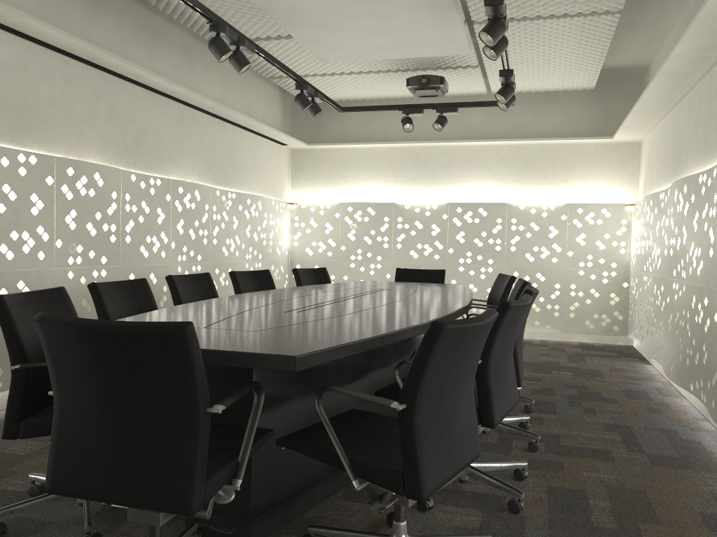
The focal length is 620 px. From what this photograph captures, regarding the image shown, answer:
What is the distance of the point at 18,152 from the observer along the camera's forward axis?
3354 mm

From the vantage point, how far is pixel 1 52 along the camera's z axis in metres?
3.27

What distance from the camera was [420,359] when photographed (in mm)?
1503

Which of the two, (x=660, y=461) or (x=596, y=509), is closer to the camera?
(x=596, y=509)

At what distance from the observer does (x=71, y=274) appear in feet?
12.6

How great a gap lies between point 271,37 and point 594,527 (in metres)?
4.03

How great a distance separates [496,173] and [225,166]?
2.80m

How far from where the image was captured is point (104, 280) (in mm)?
4045

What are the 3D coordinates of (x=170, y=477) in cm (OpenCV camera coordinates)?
(-43, 48, 142)

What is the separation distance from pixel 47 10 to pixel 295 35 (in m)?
1.43

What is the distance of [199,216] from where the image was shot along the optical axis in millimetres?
5122

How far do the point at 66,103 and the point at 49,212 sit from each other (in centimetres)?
69

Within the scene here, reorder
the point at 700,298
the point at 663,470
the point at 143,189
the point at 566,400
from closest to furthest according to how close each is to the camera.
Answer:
the point at 663,470, the point at 700,298, the point at 566,400, the point at 143,189

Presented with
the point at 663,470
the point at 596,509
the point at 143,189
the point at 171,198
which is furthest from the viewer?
the point at 171,198

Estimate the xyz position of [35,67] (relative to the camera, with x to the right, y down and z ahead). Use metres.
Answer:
(-1.82, -1.13, 3.50)

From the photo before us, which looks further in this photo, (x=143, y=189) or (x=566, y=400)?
(x=143, y=189)

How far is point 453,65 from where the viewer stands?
5.31 metres

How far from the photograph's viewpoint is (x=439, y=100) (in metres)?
6.66

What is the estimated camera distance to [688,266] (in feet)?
12.3

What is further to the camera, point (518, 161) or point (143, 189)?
point (518, 161)

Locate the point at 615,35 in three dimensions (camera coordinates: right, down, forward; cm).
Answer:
(206, -187, 498)

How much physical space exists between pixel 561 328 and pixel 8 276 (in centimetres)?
493

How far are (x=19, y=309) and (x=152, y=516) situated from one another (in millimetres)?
860
